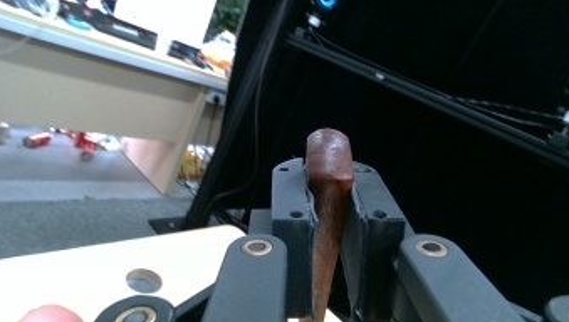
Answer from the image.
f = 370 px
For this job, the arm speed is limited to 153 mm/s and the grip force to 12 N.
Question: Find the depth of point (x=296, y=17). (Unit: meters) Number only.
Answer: 1.49

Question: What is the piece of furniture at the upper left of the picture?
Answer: It is a desk with various things on top.

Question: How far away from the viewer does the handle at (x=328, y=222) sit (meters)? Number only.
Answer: 0.10

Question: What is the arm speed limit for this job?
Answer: 153 mm/s

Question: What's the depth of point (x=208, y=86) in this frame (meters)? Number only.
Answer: 1.94

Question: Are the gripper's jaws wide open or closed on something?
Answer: Closed on something

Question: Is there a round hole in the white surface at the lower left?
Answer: Yes, there is.

